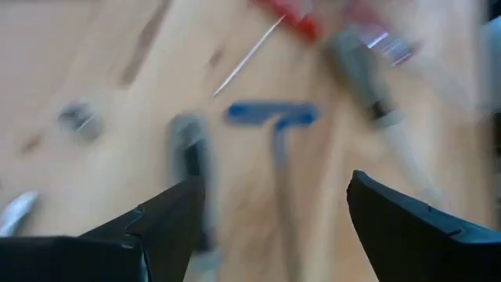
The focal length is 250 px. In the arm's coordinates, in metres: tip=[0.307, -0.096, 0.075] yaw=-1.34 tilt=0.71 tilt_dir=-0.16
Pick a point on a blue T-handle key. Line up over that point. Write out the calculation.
Blue T-handle key: at (273, 114)
Spot straight below the gripper: (230, 202)
Error right in the image ≈ 0.035 m
Error up in the image ≈ 0.073 m
Image right, in the arm's axes = (cos(yaw), sin(yaw)) = (cos(-1.34), sin(-1.34)) = (0.229, -0.973)
Image up, in the arm's axes = (-sin(yaw), cos(yaw)) = (0.973, 0.229)
Move = error right * image right + error up * image up = 0.035 * (0.229, -0.973) + 0.073 * (0.973, 0.229) = (0.079, -0.017) m
Goal = tip + move = (0.307, -0.096) + (0.079, -0.017) = (0.386, -0.113) m
Distance to move = sqrt(0.079^2 + (-0.017)^2) = 0.081 m
Already lined up (within 0.02 m)? 0.081 >= 0.02, so no
